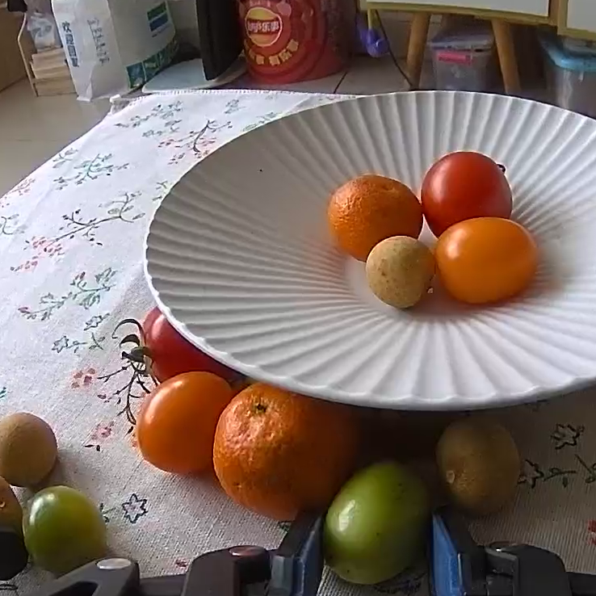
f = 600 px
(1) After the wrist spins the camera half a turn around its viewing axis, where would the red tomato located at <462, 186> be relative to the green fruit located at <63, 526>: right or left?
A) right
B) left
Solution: B
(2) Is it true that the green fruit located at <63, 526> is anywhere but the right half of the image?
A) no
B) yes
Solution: B
